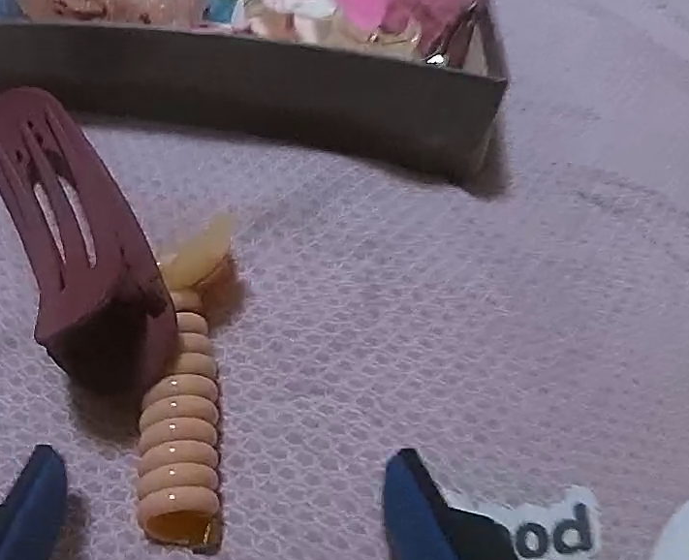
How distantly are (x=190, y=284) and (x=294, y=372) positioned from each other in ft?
0.110

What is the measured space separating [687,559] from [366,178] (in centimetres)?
14.8

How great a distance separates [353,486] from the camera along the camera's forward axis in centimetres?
12.9

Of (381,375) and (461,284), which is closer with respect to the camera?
(381,375)

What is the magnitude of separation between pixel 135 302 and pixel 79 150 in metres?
0.063

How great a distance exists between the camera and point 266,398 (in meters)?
0.138

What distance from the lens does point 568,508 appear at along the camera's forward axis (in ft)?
0.436

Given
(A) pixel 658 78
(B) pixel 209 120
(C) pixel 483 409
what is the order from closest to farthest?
(C) pixel 483 409, (B) pixel 209 120, (A) pixel 658 78

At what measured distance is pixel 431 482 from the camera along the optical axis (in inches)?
4.16

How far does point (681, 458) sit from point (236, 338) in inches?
5.12

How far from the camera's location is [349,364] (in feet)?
0.485

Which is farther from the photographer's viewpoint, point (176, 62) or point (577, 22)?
point (577, 22)

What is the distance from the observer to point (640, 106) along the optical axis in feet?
0.835

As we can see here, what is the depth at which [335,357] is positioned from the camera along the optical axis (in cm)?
14.8

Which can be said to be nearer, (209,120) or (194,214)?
(194,214)

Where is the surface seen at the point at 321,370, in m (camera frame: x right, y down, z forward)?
(-0.006, 0.022, 0.146)

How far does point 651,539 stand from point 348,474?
0.278 ft

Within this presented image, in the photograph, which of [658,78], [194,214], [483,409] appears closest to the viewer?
[483,409]

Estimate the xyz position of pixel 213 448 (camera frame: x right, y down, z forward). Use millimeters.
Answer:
(-28, 37, 124)

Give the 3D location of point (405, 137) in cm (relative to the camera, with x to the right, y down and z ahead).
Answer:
(2.1, -4.6, 19.1)

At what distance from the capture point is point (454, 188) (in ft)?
0.634

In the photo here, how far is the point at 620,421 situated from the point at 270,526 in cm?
9.8

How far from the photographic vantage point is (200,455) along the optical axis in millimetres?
119
